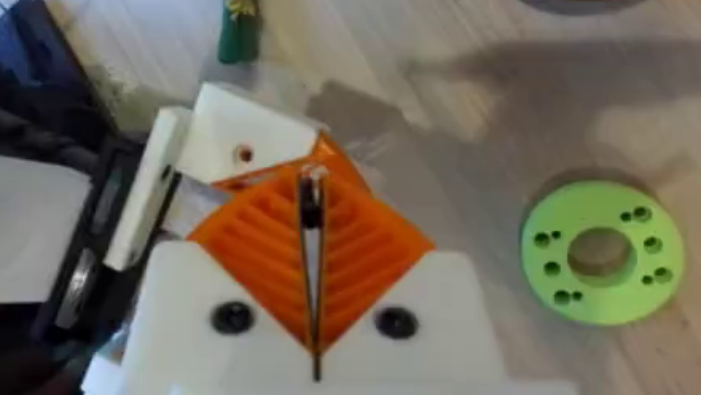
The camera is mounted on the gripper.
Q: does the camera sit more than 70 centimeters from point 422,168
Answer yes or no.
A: no
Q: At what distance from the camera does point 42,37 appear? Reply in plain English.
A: The distance from the camera to point 42,37 is 43.0 centimeters.
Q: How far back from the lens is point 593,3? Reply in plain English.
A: Along the camera's viewing axis, point 593,3 is 35.2 centimeters out.
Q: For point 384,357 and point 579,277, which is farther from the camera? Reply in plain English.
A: Of the two, point 384,357 and point 579,277, the farther is point 579,277.
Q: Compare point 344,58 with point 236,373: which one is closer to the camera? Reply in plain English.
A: In the depth comparison of point 344,58 and point 236,373, the closer one is point 236,373.
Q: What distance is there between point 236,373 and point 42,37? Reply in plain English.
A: The estimated distance from point 42,37 to point 236,373 is 41.2 centimeters.
